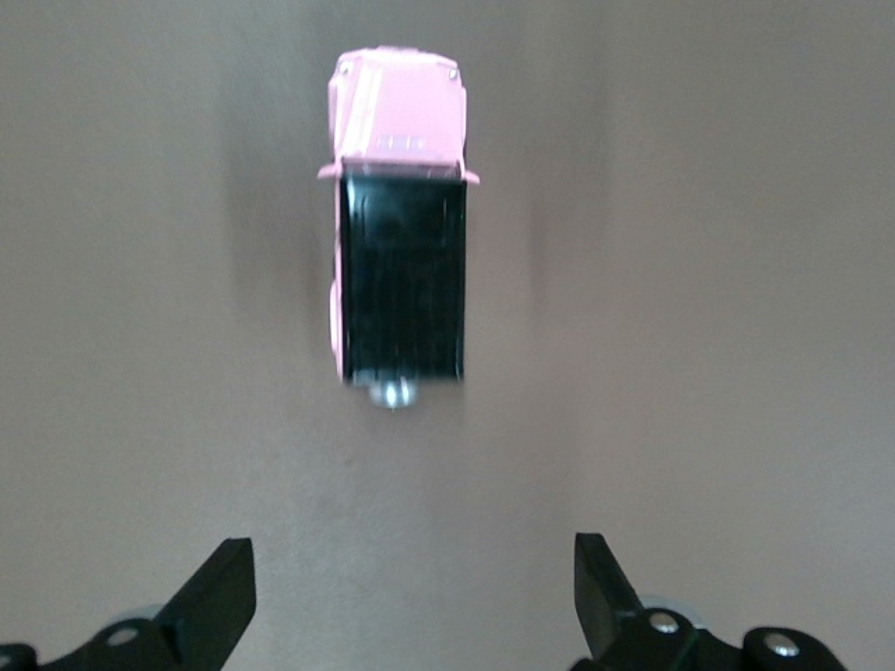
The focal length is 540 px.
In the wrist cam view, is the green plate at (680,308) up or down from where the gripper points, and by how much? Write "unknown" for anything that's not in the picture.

unknown

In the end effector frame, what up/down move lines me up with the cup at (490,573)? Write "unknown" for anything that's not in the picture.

unknown

